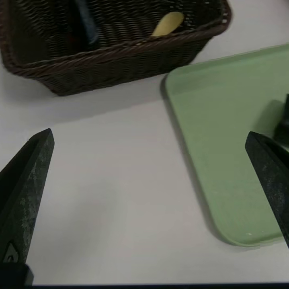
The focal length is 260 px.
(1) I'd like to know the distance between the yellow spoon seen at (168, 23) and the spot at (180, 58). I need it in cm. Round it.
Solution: around 9 centimetres
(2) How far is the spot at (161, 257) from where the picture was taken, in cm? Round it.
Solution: around 29 centimetres
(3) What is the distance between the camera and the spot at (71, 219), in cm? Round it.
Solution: around 32 centimetres
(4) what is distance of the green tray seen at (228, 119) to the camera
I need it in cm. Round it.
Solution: around 37 centimetres
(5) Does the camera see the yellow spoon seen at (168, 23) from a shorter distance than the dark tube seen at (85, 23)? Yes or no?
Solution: no
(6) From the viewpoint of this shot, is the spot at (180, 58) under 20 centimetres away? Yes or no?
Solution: no
